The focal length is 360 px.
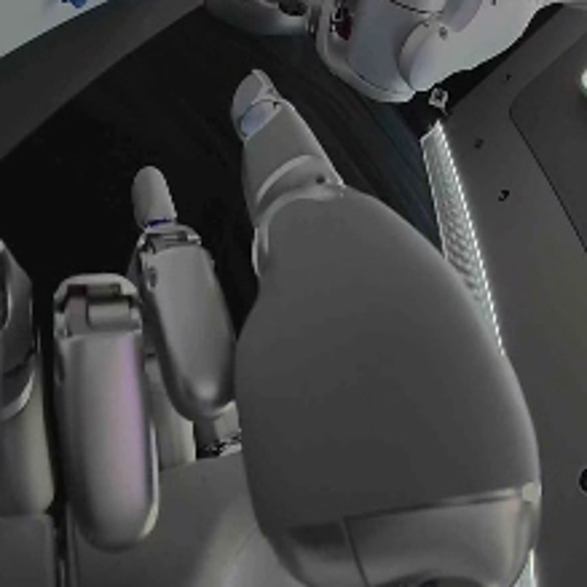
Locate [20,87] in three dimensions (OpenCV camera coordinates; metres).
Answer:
(-0.213, -0.127, 0.211)

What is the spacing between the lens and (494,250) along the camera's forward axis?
2.057 metres

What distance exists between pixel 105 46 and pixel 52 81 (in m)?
0.093

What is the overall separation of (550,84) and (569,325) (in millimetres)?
1553

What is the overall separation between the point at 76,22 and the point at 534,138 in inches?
107.33

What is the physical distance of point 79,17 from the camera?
0.231 meters

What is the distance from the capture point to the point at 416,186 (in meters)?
2.466

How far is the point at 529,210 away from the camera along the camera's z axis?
1.967 m

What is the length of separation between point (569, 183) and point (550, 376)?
0.964 m

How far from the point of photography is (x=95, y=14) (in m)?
0.255

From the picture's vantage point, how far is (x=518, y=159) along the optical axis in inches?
85.02

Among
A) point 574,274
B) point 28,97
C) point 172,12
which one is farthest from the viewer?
point 574,274

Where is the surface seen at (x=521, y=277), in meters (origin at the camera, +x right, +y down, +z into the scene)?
(1.298, -0.045, 1.858)

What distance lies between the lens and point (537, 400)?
60.81 inches

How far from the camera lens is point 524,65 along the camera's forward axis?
239.9 cm

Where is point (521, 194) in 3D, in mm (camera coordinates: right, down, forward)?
(1473, -468, 2054)

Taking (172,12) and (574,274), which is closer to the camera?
(172,12)

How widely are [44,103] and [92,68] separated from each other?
0.084m

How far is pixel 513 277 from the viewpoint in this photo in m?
1.901

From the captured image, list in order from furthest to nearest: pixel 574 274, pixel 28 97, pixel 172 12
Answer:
pixel 574 274 → pixel 172 12 → pixel 28 97

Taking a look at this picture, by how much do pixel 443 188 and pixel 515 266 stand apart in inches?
31.30
